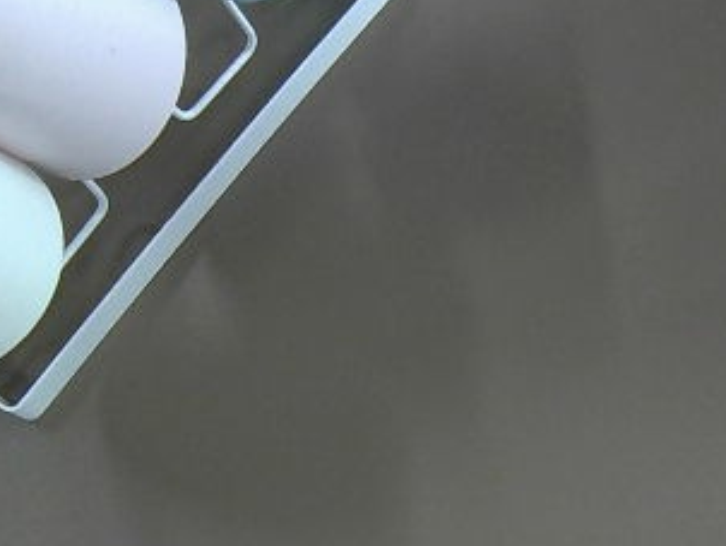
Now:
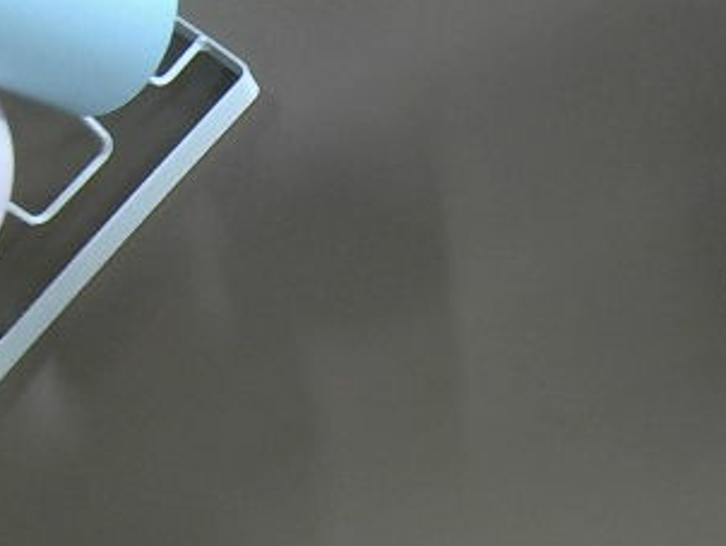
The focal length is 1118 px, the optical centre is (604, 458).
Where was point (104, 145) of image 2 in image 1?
[248, 42]
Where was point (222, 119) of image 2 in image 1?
[362, 15]
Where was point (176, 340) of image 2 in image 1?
[325, 235]
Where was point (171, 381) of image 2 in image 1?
[322, 275]
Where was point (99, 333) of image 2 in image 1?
[249, 228]
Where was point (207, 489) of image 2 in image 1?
[361, 380]
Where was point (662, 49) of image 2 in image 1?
out of view
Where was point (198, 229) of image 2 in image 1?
[342, 126]
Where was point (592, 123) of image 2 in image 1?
out of view
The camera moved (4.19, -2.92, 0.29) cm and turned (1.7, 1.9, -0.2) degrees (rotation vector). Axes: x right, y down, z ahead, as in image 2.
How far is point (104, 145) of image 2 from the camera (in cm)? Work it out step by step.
In image 1: (248, 42)
Lens distortion: small
With the camera's turn undone = (248, 42) rotated by (-1.7, -1.9, 0.2) degrees = (212, 74)
Parallax in x = 212 − 104 = 108 px
Pixels from centre = 212 − 604 = -392 px
Depth = (focal length × move right − pixels from centre × move ahead) / parallax = (1118 × 4.19 − (-392) × 0.29) / 108 = (4684.42 − (-113.68)) / 108 = 4798.1 / 108 = 44.4 cm
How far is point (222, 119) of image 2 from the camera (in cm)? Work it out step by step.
In image 1: (362, 15)
Lens distortion: small
With the camera's turn undone = (362, 15) rotated by (-1.7, -1.9, 0.2) degrees = (327, 49)
Parallax in x = 327 − 222 = 105 px
Pixels from centre = 327 − 604 = -277 px
Depth = (focal length × move right − pixels from centre × move ahead) / parallax = (1118 × 4.19 − (-277) × 0.29) / 105 = (4684.42 − (-80.33)) / 105 = 4764.75 / 105 = 45.4 cm
